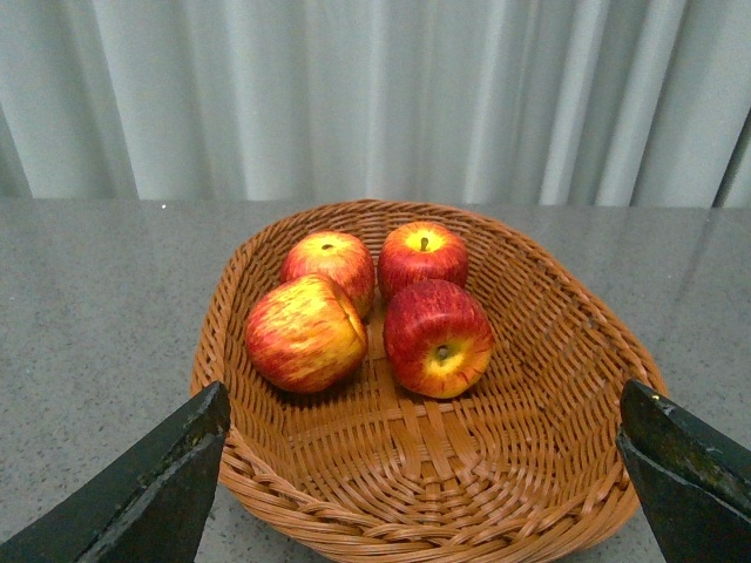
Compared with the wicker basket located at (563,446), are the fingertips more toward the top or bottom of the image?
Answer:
top
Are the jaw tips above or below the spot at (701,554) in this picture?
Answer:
above
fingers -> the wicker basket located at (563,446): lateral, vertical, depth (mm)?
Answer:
right 94 mm, down 133 mm, forward 100 mm
